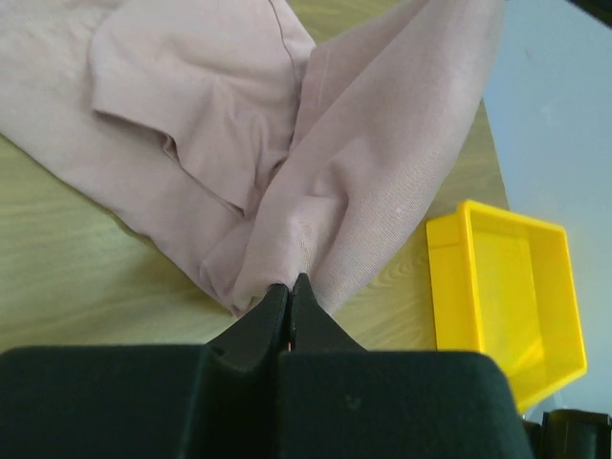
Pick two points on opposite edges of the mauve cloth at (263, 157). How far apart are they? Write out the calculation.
True size ≈ 23.2 cm
Edge pixels: (33, 157), (455, 157)
Apparent size = 455 − 33 = 422 px
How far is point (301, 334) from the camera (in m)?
0.086
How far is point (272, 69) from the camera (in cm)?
31.7
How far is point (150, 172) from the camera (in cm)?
25.5
